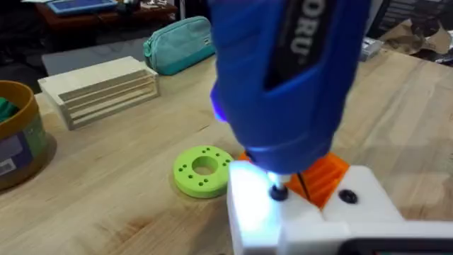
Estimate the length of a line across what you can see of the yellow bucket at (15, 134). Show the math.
Real size ≈ 13.3 cm
Opposite edges: (24, 85), (24, 180)
Size in pixels = 180 − 85 = 95 px
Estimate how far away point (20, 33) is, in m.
1.944
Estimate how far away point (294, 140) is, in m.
0.109
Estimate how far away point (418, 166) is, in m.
0.419
